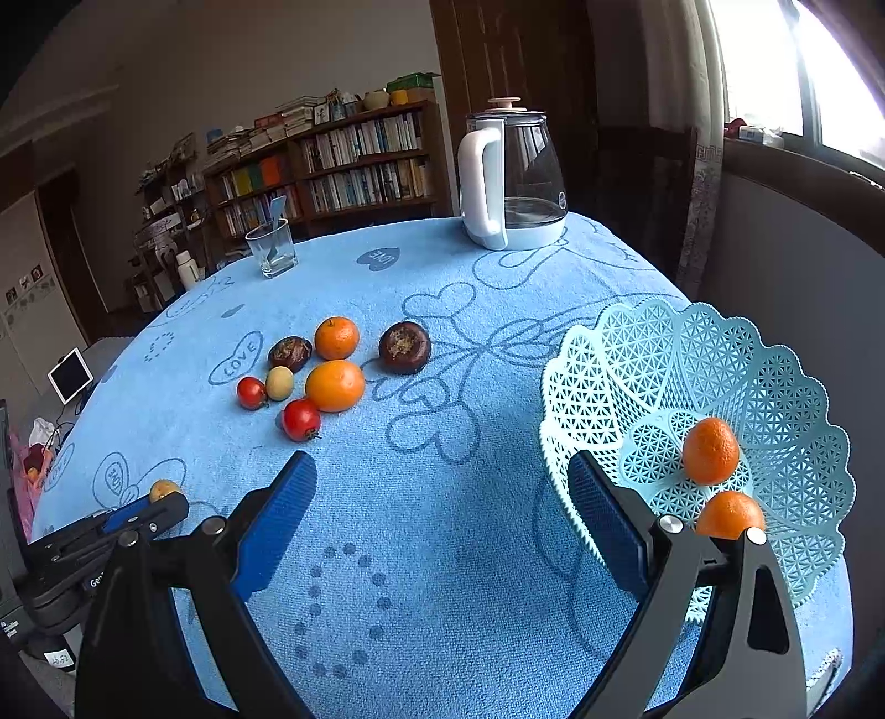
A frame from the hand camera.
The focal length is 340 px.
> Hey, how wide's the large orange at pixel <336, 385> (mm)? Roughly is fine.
41
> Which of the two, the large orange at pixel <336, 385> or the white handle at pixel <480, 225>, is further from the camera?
white handle
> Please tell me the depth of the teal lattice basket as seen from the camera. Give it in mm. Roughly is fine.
206
